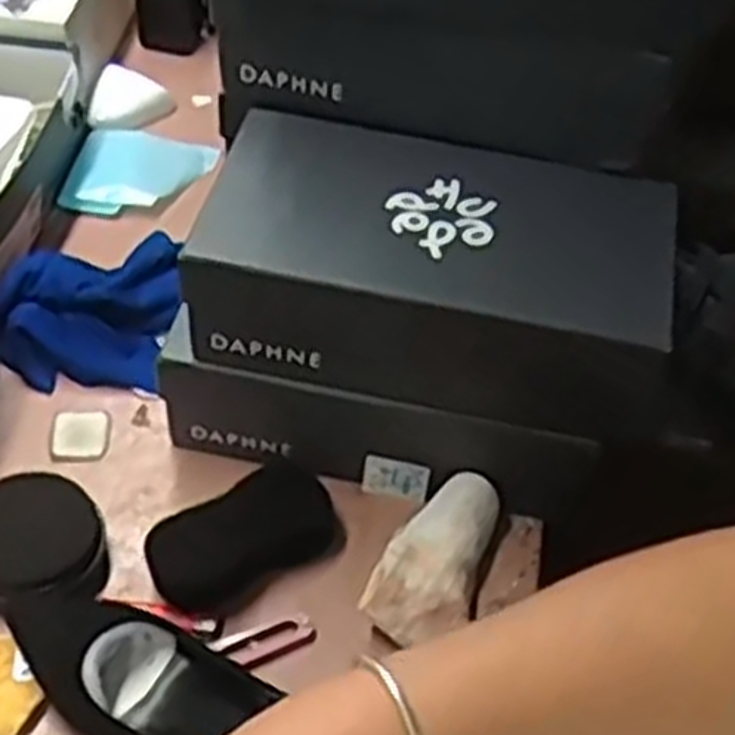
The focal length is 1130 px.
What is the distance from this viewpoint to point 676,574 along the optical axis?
0.34 meters

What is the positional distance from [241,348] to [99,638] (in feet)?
0.66

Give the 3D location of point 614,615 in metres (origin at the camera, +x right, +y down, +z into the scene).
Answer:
(0.074, 0.074, 0.335)

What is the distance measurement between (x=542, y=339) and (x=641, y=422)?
94 mm

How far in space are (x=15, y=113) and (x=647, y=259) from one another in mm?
548

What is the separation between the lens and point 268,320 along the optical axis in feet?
2.33

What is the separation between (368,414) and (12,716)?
287 mm

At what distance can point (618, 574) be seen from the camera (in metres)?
0.35

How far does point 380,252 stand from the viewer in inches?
27.21

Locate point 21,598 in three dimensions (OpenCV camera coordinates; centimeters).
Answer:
(-21.1, 14.1, 68.7)

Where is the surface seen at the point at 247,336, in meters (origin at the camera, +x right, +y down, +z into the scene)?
(-0.076, -0.020, 0.724)

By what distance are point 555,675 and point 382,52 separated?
0.50 m

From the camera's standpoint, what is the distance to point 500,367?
0.70 m

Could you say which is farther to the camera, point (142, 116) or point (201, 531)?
point (142, 116)

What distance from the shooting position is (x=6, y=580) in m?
0.69

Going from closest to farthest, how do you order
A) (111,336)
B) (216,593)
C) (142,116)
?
(216,593), (111,336), (142,116)

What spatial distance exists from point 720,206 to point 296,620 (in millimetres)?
1049

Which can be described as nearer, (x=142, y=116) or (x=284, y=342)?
(x=284, y=342)

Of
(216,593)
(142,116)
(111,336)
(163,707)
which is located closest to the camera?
(163,707)

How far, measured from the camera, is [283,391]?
2.465ft

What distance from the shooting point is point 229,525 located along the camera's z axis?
741mm

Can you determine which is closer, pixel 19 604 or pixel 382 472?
pixel 19 604

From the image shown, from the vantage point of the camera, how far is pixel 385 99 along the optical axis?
2.482 ft
